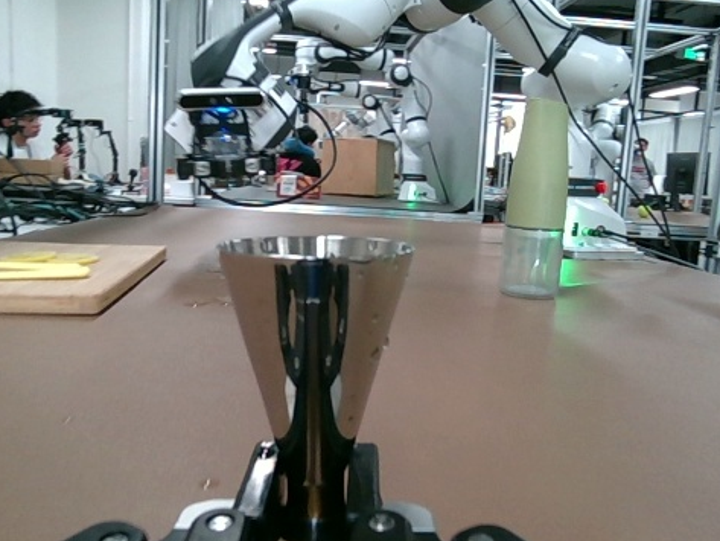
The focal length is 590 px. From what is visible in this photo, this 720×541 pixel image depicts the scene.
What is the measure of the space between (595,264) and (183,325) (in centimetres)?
79.6

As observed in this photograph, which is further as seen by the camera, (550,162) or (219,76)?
(219,76)

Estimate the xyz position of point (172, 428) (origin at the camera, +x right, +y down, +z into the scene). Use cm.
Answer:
(-9.6, 8.1, 30.4)

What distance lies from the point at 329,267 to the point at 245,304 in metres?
0.022

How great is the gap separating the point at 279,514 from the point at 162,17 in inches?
74.76

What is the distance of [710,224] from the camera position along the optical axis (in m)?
1.902

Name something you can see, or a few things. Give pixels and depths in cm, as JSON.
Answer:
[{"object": "jigger", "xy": [314, 310], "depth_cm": 12.4}]

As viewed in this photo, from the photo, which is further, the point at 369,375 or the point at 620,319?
the point at 620,319

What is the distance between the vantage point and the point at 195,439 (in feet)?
0.963

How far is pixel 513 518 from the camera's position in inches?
9.58

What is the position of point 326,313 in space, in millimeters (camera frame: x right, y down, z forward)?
(-7, 9, 124)

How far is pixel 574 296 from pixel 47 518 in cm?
64.8

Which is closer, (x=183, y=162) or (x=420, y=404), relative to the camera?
(x=420, y=404)

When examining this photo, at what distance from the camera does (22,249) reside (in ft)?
2.379

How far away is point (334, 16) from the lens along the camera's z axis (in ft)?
2.796

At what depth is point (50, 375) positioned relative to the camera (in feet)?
1.197

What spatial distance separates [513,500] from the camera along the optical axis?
0.842ft

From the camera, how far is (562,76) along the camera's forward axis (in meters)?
0.994
